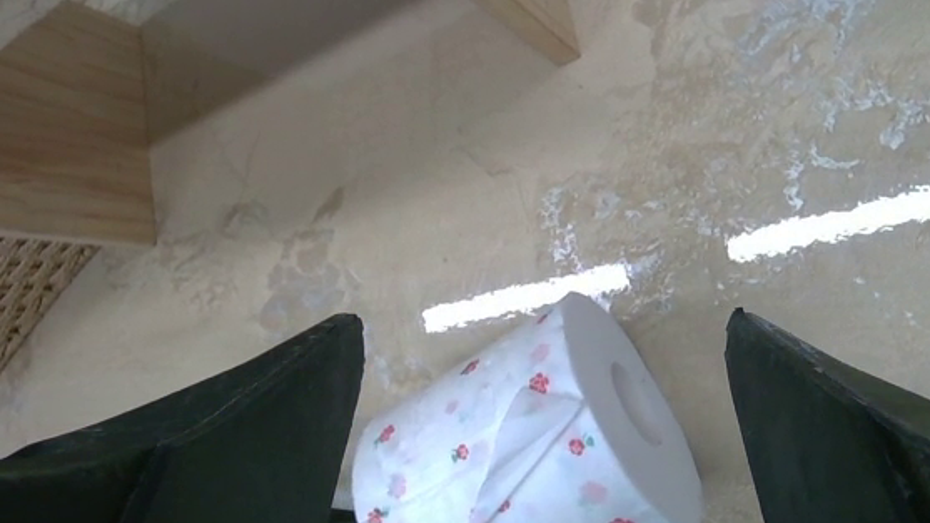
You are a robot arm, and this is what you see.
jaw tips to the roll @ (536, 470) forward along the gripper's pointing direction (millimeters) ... 11
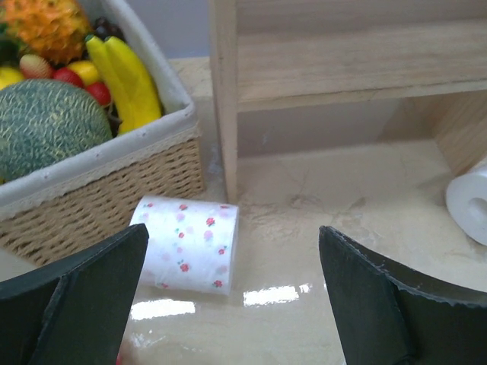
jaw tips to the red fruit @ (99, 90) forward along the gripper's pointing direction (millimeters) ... 303
